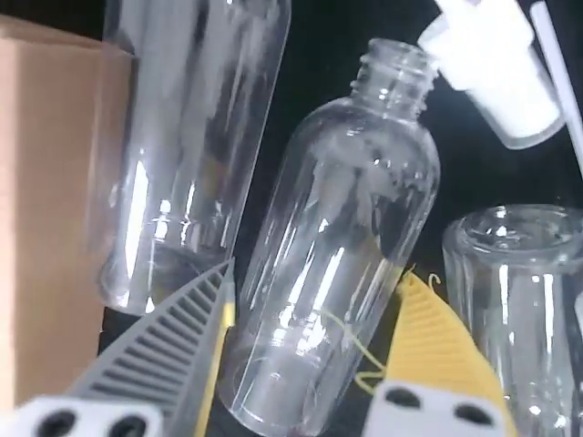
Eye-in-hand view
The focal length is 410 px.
Operator: For the point at 496,200 and the point at 473,35, whose distance to the camera is larger? Answer in JSON.
Robot: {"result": "point at 496,200"}
Operator: For the point at 322,251 and the point at 297,40, whose distance to the camera is larger? Answer in JSON.
Robot: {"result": "point at 297,40"}
Operator: For the point at 461,131 and the point at 332,291, whose distance to the camera is larger? Answer in JSON.
Robot: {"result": "point at 461,131"}
